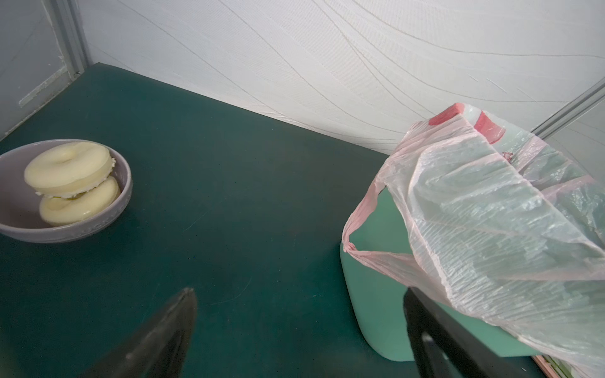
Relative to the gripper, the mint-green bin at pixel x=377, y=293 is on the right.
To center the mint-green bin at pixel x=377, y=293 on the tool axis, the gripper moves 0.098 m to the right and 0.147 m down.
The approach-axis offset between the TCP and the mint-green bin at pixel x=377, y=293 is 0.115 m.
